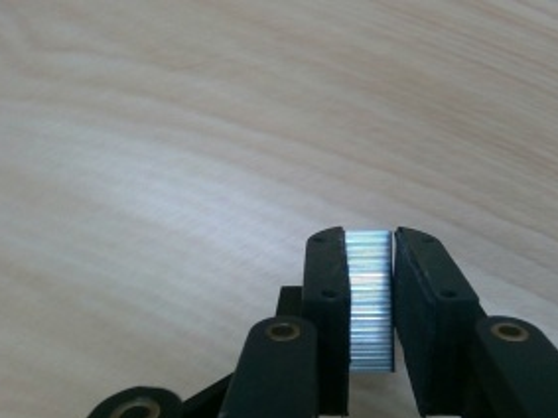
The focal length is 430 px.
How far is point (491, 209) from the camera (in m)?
0.135
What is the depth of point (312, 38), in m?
0.160
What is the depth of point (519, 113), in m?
0.146
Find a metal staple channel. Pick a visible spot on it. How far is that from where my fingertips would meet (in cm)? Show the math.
Where the fingertips would meet: at (366, 261), depth ≈ 11.2 cm
Metal staple channel: at (365, 241), depth ≈ 10.8 cm
Forward = object depth − fingertip depth = 10.8 − 11.2 = -0.4 cm
Right of the fingertips ≈ 0.0 cm
Down from the fingertips ≈ -0.5 cm
Distance = √(forward² + right² + down²) = √((-0.4)² + 0.0² + (-0.5)²) = 0.6 cm
